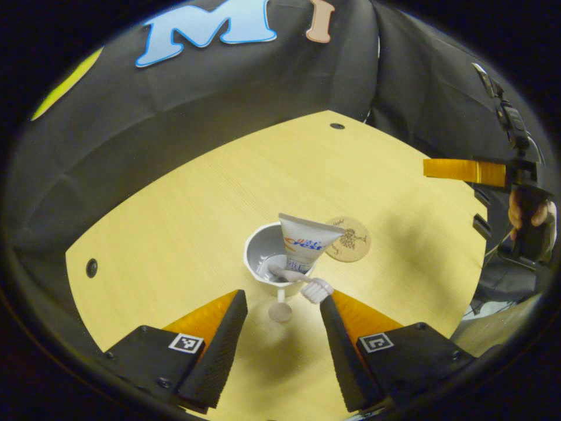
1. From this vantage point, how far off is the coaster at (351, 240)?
11.7 inches.
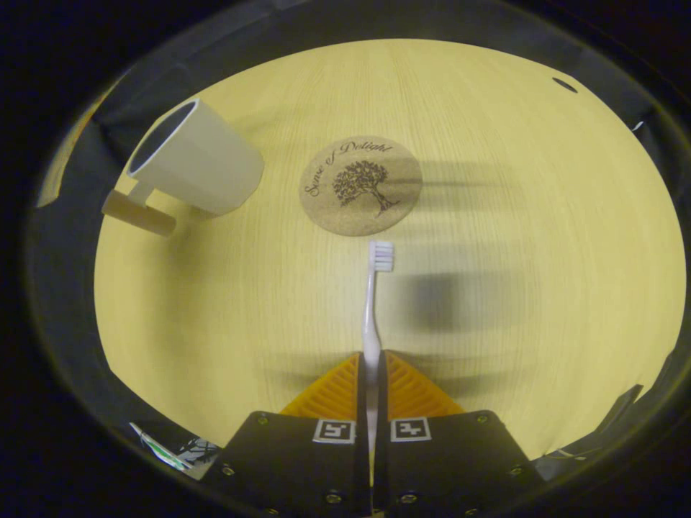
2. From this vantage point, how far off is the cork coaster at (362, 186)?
5.8 inches.
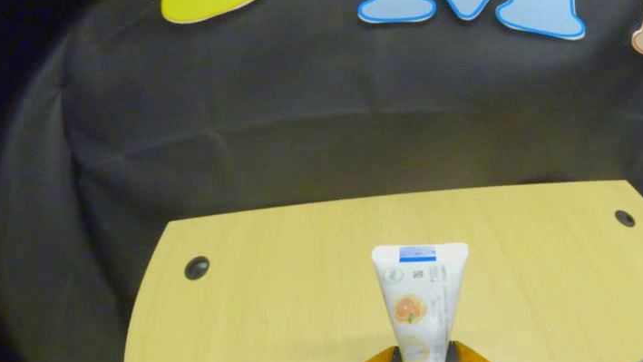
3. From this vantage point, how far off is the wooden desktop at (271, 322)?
14.5 inches.
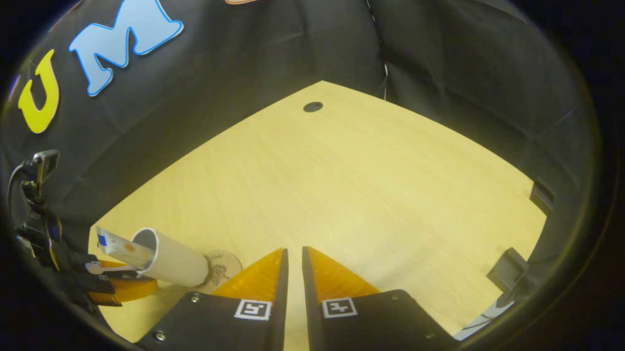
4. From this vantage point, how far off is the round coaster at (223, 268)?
9.2 inches.
